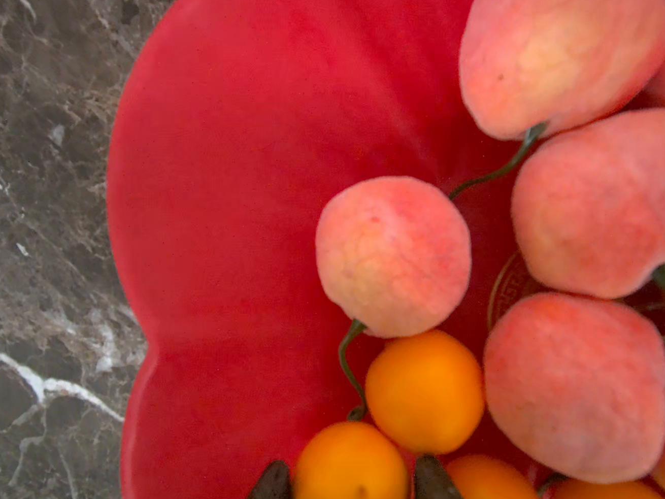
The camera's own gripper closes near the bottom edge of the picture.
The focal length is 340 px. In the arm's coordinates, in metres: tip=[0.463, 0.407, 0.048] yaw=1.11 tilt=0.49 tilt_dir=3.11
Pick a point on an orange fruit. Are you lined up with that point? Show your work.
Orange fruit: at (351, 497)
Where the gripper would land: (353, 478)
Gap right in the picture: about 0.003 m
Gap up in the picture: about 0.004 m
Picture right, in the arm's axes = (cos(yaw), sin(yaw)) = (cos(1.11), sin(1.11)) = (0.445, 0.896)
Picture up, in the arm's axes = (-sin(yaw), cos(yaw)) = (-0.896, 0.445)
Move = gap right * picture right + gap up * picture up = 0.003 * (0.445, 0.896) + 0.004 * (-0.896, 0.445) = (-0.002, 0.004) m
Goal = tip + move = (0.463, 0.407) + (-0.002, 0.004) = (0.461, 0.411) m
Length of the move = sqrt((-0.002)^2 + 0.004^2) = 0.004 m
Lined up (within 0.02 m)? 0.004 < 0.02, so yes
